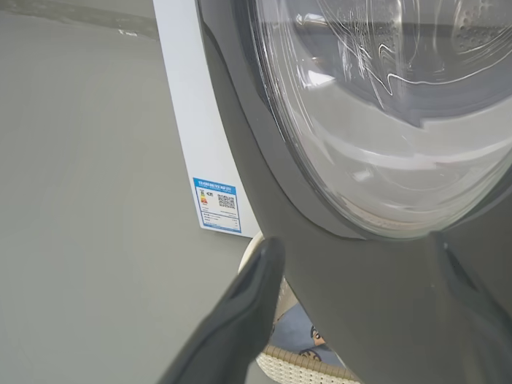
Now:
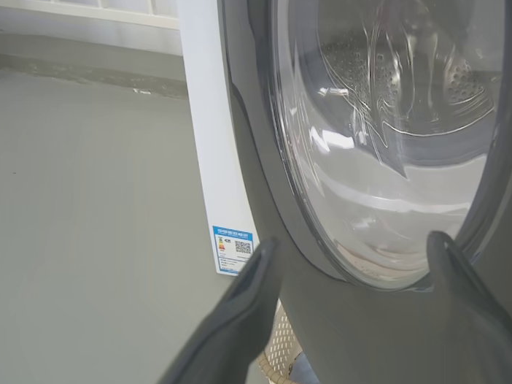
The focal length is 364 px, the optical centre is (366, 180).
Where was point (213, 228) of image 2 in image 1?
[193, 181]
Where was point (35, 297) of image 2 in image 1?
[9, 246]
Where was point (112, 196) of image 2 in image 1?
[93, 144]
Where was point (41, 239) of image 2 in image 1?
[17, 187]
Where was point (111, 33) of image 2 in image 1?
out of view
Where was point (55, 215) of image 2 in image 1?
[32, 162]
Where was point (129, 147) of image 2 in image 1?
[112, 93]
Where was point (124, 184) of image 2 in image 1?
[106, 131]
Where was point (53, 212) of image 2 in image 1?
[30, 159]
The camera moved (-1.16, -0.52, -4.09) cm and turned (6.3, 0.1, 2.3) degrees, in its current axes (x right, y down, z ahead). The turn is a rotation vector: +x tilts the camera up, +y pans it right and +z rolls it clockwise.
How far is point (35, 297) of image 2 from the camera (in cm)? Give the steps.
Match in image 1: (9, 246)
Lens distortion: too large to triangulate
Depth ~ 54.1 cm
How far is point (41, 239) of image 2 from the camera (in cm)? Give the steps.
Match in image 1: (17, 187)
Lens distortion: too large to triangulate
Depth ~ 62.8 cm
